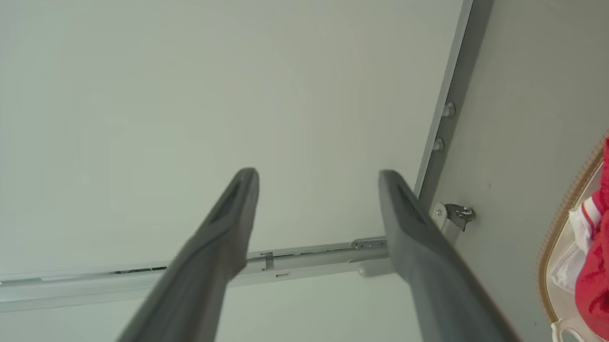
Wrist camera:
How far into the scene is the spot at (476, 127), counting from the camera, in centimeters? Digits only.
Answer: 66.9
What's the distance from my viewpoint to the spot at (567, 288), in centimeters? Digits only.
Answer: 36.4
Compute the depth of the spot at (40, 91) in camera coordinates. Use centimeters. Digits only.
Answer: 56.7
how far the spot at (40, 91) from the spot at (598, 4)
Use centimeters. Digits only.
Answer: 86.4
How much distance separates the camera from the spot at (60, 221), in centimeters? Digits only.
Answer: 73.6
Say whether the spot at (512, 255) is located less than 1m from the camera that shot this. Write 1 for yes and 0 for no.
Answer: 1
